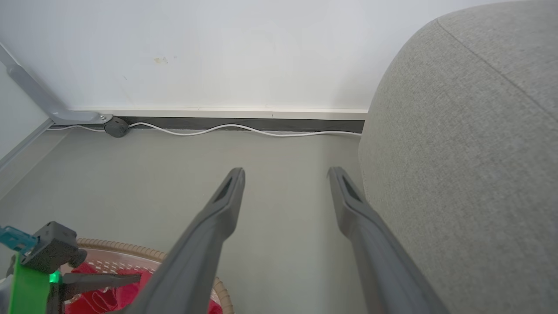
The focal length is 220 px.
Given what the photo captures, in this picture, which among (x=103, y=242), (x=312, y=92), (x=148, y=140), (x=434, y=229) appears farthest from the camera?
(x=148, y=140)

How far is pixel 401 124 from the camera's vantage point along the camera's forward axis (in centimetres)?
19.6

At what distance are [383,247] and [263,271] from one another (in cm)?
30.5

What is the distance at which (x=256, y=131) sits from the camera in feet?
1.722

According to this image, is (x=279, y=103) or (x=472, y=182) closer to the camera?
(x=472, y=182)

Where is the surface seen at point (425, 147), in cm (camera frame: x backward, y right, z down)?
(-15.8, 10.9, -0.6)

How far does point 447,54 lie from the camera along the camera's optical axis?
16.6cm

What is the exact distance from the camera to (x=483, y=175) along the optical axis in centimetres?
11.1

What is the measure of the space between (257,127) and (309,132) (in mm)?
128

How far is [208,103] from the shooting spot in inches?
20.40

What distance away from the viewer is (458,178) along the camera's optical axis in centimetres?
12.4

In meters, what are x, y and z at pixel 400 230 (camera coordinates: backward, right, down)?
(-0.185, 0.106, 0.065)

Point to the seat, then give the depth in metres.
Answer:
(471, 174), 0.117 metres

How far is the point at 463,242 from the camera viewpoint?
0.373ft

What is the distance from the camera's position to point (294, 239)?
0.356 meters

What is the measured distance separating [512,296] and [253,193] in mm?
369

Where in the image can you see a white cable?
[233, 125]

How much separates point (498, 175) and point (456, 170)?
2.4cm

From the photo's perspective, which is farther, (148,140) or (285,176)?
(148,140)
